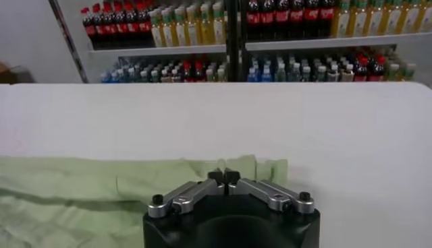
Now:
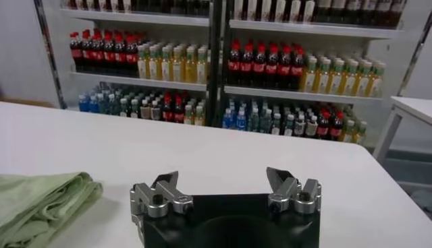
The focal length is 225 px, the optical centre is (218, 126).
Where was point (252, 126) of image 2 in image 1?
hidden
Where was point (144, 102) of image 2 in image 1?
[163, 72]
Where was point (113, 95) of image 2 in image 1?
[132, 69]
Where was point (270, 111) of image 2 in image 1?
[298, 65]
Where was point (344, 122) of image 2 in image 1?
[386, 68]
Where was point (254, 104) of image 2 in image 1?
[279, 59]
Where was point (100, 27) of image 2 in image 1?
[109, 0]
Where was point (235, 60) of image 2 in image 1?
[255, 11]
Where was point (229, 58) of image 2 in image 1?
[248, 10]
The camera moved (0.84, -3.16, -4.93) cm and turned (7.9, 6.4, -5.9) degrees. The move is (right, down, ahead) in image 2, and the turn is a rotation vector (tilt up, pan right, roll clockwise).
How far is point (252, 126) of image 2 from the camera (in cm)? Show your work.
In image 1: hidden, so can't triangulate
Depth by eye ≈ 139.3 cm
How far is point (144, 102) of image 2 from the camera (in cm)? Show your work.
In image 1: (163, 72)
Lens distortion: small
Corrected for the turn = (163, 72) rotated by (-7.9, -6.4, 5.9) degrees = (142, 96)
Shift in y = 96 − 102 = -6 px, too small to triangulate
Depth by eye ≈ 144.0 cm
